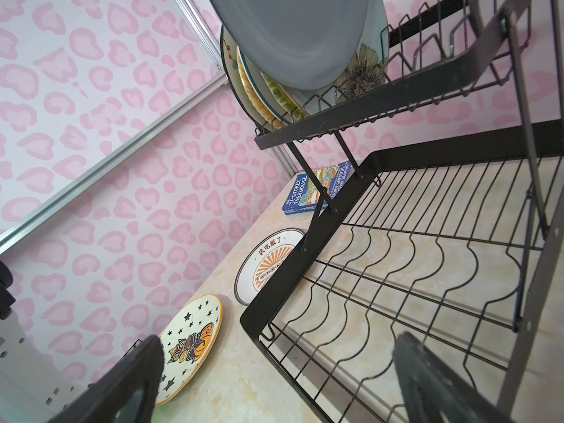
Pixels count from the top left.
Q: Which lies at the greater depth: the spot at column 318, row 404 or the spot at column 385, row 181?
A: spot at column 385, row 181
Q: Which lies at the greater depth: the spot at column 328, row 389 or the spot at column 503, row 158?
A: spot at column 503, row 158
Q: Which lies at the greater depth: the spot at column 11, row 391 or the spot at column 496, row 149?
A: spot at column 496, row 149
